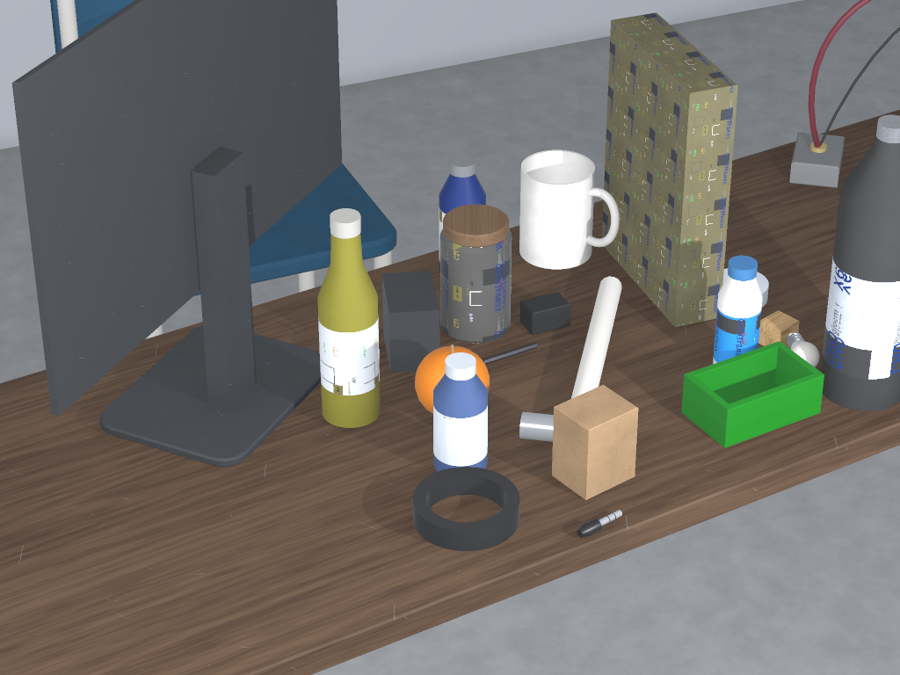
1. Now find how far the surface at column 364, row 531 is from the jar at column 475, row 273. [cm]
Looks like 36 cm.
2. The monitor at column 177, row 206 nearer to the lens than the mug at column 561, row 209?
yes
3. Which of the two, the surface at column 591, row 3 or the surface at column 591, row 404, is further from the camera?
I think the surface at column 591, row 3.
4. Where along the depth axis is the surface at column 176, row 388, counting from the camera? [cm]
Maybe 229 cm.
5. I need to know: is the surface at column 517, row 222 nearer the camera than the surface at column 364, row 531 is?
no
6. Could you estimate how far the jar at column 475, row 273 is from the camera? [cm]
That's 233 cm.
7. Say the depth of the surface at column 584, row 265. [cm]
Roughly 252 cm.
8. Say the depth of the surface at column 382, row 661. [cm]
Looks like 331 cm.
